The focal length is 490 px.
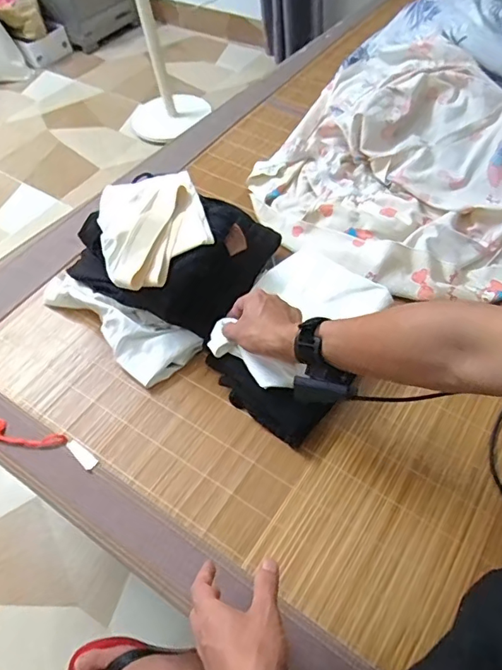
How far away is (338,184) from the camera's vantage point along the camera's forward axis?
0.901 metres

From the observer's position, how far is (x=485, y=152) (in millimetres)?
847

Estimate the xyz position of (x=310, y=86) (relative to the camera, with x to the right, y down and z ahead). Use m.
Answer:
(0.146, -0.596, 1.175)

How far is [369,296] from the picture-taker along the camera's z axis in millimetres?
682

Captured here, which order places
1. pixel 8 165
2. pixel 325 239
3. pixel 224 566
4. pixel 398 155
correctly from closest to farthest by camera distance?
pixel 224 566 → pixel 325 239 → pixel 398 155 → pixel 8 165

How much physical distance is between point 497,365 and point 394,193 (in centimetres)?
57.6

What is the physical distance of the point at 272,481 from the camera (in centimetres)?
61.7

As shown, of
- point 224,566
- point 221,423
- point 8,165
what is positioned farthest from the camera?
point 8,165

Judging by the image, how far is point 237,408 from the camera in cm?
67.5

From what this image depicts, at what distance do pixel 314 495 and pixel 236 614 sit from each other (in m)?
0.215

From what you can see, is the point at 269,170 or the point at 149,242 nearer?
the point at 149,242

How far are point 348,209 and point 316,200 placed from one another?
6.5 centimetres

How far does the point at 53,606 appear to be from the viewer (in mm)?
954

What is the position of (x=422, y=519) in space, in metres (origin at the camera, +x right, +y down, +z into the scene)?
(0.204, 0.218, 0.568)

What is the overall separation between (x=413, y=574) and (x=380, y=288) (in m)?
0.366

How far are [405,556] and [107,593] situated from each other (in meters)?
0.653

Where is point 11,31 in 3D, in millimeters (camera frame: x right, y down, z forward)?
(-1018, -1297, 2193)

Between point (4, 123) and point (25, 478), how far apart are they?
1.886 m

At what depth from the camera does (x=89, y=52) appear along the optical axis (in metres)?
2.346

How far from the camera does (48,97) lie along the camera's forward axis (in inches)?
82.79

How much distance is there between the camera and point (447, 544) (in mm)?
548

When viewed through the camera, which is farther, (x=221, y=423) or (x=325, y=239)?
(x=325, y=239)

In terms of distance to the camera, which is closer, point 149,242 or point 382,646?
point 382,646
